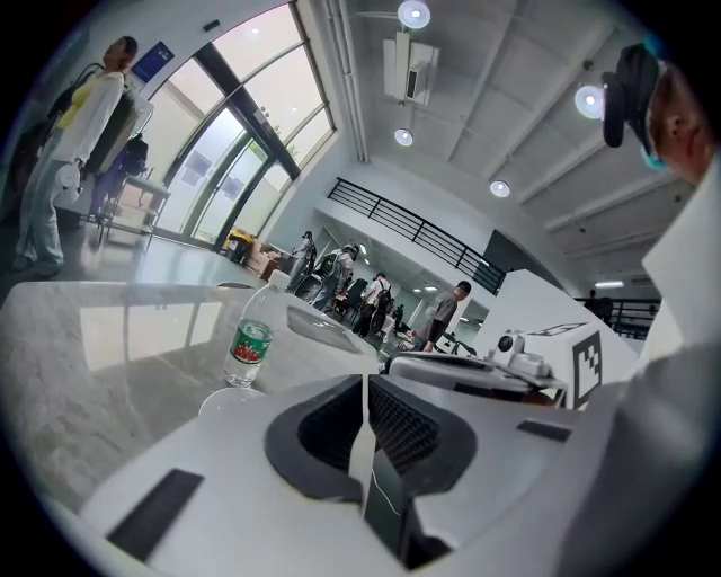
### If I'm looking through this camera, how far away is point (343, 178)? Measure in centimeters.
501.5 centimeters

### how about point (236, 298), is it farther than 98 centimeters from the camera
no

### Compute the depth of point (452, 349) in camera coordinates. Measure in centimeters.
338.0 centimeters

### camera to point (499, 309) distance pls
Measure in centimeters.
387.8 centimeters

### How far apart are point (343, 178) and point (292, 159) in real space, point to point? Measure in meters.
1.997 meters

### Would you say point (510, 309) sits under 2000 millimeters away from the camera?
no

